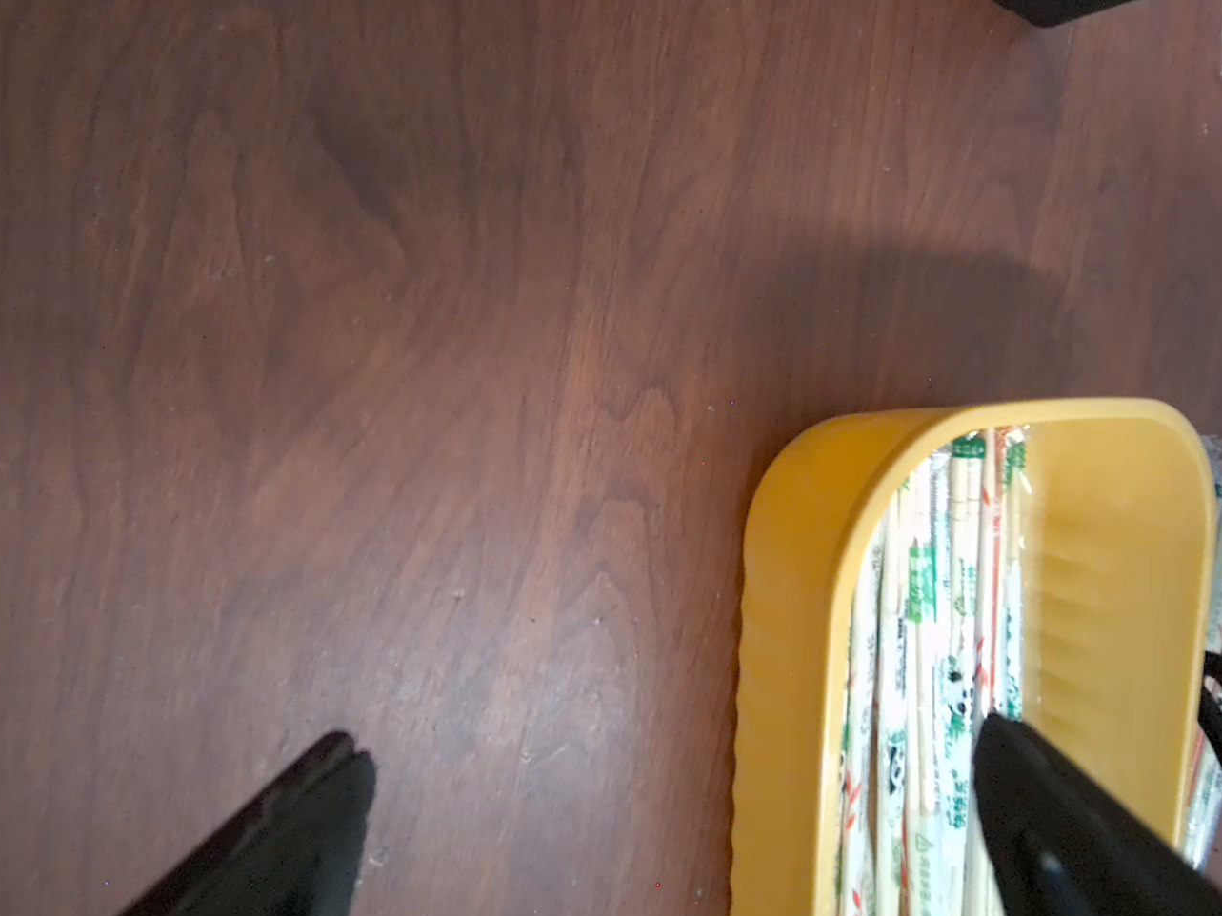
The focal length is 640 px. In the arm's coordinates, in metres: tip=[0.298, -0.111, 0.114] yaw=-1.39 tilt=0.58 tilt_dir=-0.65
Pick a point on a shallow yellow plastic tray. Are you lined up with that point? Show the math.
Shallow yellow plastic tray: pixel (1116, 569)
Going straight down, the gripper lands at: (532, 529)
Error right in the image ≈ 0.213 m
Error up in the image ≈ -0.033 m
Image right, in the arm's axes = (cos(yaw), sin(yaw)) = (cos(-1.39), sin(-1.39)) = (0.180, -0.984)
Image up, in the arm's axes = (-sin(yaw), cos(yaw)) = (0.984, 0.180)
Move = error right * image right + error up * image up = 0.213 * (0.180, -0.984) + (-0.033) * (0.984, 0.180) = (0.006, -0.216) m
Goal = tip + move = (0.298, -0.111) + (0.006, -0.216) = (0.304, -0.327) m
Distance to move = sqrt(0.006^2 + (-0.216)^2) = 0.216 m
Lined up (within 0.02 m)? 0.216 >= 0.02, so no
